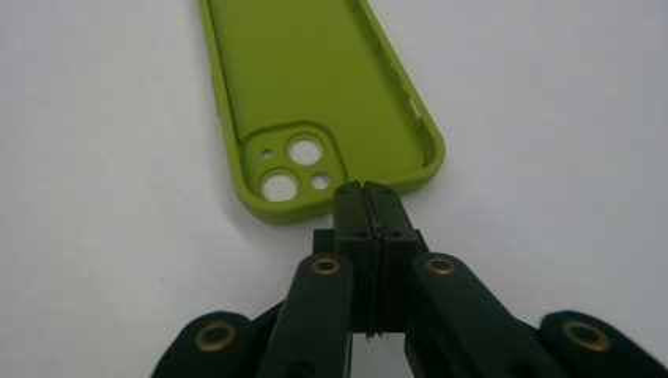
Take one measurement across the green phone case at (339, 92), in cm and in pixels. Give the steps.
Actual size ≈ 7.8 cm
Opposite edges: (219, 116), (406, 79)
Size in the image = √((406 − 219)² + (116 − 79)²) = 191 px
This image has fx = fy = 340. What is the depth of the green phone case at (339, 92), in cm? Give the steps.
Distance = focal length × actual size / size in the image = 340 × 7.8 / 191 = 13.9 cm
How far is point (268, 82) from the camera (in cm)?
14.7
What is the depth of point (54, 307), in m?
0.101
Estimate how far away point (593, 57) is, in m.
0.176
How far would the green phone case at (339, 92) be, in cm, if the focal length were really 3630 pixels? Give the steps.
Distance = focal length × actual size / size in the image = 3630 × 7.8 / 191 = 148.2 cm
